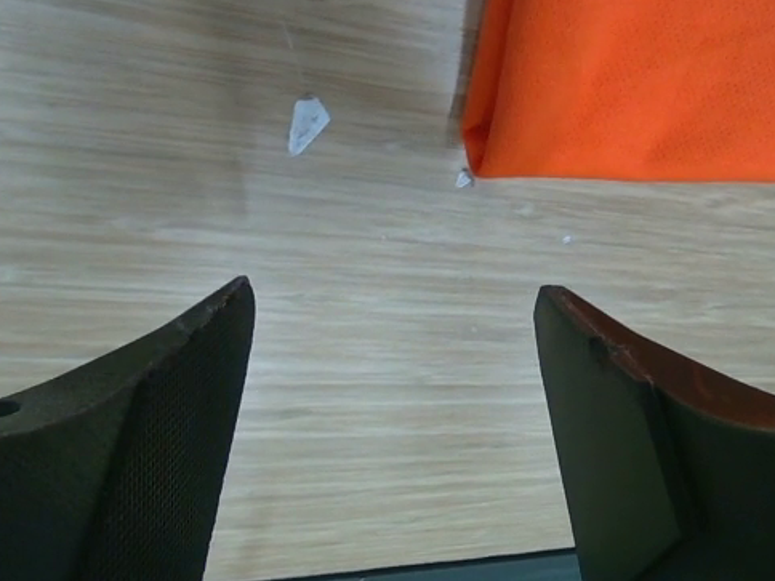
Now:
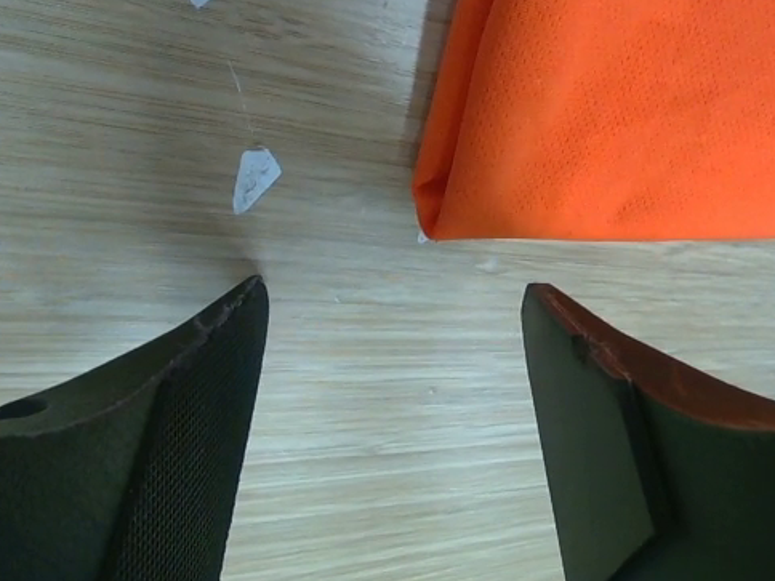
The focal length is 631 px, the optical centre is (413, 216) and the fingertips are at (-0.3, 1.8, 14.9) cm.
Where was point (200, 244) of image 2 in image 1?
[260, 182]
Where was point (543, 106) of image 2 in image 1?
[575, 54]
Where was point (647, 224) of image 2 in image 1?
[685, 163]
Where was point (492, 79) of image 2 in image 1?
[525, 33]
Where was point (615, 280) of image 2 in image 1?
[655, 231]
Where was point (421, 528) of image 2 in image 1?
[471, 459]
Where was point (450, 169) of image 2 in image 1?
[493, 116]
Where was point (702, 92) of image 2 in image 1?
[734, 32]
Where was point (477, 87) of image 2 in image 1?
[513, 40]
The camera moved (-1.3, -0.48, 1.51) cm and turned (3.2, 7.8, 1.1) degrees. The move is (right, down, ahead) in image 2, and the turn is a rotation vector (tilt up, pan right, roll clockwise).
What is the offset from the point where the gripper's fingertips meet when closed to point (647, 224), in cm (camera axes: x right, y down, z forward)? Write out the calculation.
Match in image 1: (685, 163)
Lens distortion: small
Corrected for the turn = (685, 163) rotated by (-3.2, -7.8, -1.1) degrees = (587, 196)
Parallax in x = 587 − 647 = -60 px
Pixels from centre = 587 − 413 = 174 px
Depth = (focal length × move right − pixels from centre × move ahead) ÷ parallax = (631 × (-1.3) − 174 × 1.51) ÷ (-60) = (-820.3 − 262.74) ÷ (-60) = -1083.04 ÷ (-60) = 18.1 cm
Right of the camera = (x − centre x) × depth ÷ focal length = (647 − 413) × 18.1 ÷ 631 = 6.7 cm
Down from the camera = (y − centre y) × depth ÷ focal length = (224 − 216) × 18.1 ÷ 631 = 0.2 cm
Offset = (right, down, depth) − fingertips = (6.7, 0.2, 18.1) − (-0.3, 1.8, 14.9) = (7.0, -1.6, 3.2) cm
Between the fingers? no
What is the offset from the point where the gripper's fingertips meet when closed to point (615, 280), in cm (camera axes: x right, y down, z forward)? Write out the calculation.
Match in image 1: (655, 231)
Lens distortion: small
Corrected for the turn = (655, 231) rotated by (-3.2, -7.8, -1.1) degrees = (562, 261)
Parallax in x = 562 − 615 = -53 px
Pixels from centre = 562 − 413 = 149 px
Depth = (focal length × move right − pixels from centre × move ahead) ÷ parallax = (631 × (-1.3) − 149 × 1.51) ÷ (-53) = (-820.3 − 224.99) ÷ (-53) = -1045.29 ÷ (-53) = 19.7 cm
Right of the camera = (x − centre x) × depth ÷ focal length = (615 − 413) × 19.7 ÷ 631 = 6.3 cm
Down from the camera = (y − centre y) × depth ÷ focal length = (280 − 216) × 19.7 ÷ 631 = 2.0 cm
Offset = (right, down, depth) − fingertips = (6.3, 2.0, 19.7) − (-0.3, 1.8, 14.9) = (6.6, 0.2, 4.8) cm
Between the fingers? no
